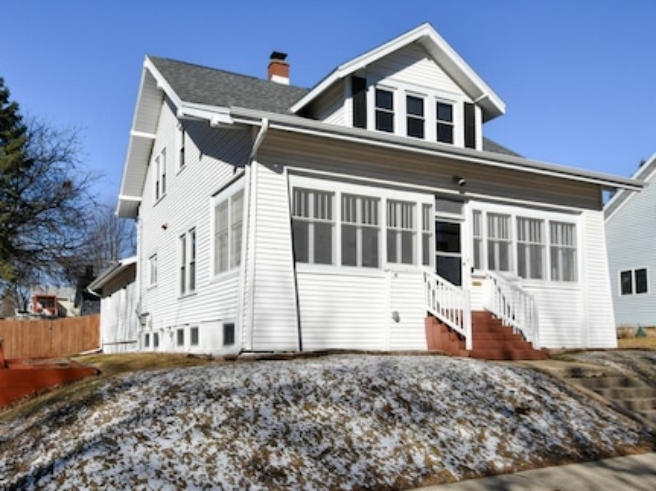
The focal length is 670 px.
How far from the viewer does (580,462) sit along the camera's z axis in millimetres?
6867

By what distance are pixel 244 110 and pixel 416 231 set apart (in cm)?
432

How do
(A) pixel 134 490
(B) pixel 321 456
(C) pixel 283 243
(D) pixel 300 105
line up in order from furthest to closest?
(D) pixel 300 105 > (C) pixel 283 243 > (B) pixel 321 456 > (A) pixel 134 490

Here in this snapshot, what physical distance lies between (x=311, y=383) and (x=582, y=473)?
9.60 feet

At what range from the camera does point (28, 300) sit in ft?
187

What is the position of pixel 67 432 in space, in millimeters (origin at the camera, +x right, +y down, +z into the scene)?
(-2350, 1690, 6039)

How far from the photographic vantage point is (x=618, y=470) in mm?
6584

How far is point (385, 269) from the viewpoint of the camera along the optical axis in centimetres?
1271

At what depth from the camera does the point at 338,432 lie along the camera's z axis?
6539 millimetres

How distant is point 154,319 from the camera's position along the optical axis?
59.8ft

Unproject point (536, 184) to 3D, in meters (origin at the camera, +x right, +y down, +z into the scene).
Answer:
(4.58, -1.34, 14.83)

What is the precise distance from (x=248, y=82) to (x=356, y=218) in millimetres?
6076

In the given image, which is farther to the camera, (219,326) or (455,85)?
(455,85)

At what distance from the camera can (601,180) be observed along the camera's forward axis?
15.1m

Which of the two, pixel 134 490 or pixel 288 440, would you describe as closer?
pixel 134 490

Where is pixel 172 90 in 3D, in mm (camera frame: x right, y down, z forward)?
(-3237, -3235, 14066)

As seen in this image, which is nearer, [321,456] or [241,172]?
[321,456]

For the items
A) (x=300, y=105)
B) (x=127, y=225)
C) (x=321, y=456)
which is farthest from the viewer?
(x=127, y=225)

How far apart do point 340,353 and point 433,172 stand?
14.3ft

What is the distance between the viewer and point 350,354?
10.9 meters

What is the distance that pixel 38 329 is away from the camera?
25359 mm

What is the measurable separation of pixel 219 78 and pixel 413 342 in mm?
8238

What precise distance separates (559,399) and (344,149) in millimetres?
5957
